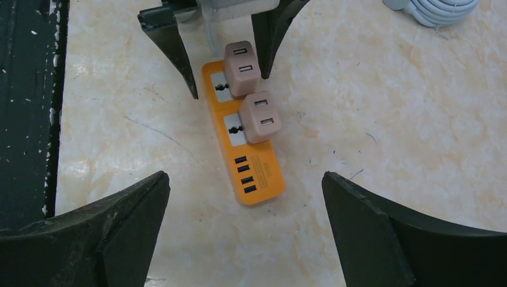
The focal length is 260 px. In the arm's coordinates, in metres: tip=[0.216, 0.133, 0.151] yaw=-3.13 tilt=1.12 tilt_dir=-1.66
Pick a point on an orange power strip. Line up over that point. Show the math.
Orange power strip: pixel (250, 158)
Going straight down, the gripper lands at: (221, 193)
Error right in the image ~ 0.025 m
Error up in the image ~ 0.035 m
Image right, in the arm's axes = (cos(yaw), sin(yaw)) = (cos(-3.13), sin(-3.13)) = (-1.000, -0.012)
Image up, in the arm's axes = (-sin(yaw), cos(yaw)) = (0.012, -1.000)
Move = error right * image right + error up * image up = 0.025 * (-1.000, -0.012) + 0.035 * (0.012, -1.000) = (-0.025, -0.035) m
Target = tip + move = (0.216, 0.133) + (-0.025, -0.035) = (0.191, 0.098) m
Distance to move = sqrt((-0.025)**2 + (-0.035)**2) = 0.043 m
Lined up to begin with (within 0.02 m)? 0.043 >= 0.02, so no
